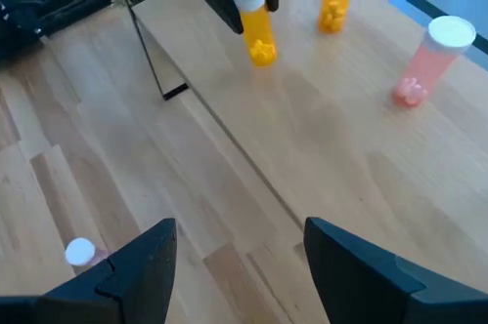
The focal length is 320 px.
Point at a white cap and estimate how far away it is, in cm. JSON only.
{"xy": [79, 249], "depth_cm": 31.2}
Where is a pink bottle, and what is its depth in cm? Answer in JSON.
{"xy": [451, 33], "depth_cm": 18.9}
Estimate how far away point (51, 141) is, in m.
0.446
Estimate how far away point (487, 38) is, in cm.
147.8
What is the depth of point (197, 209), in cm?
38.3
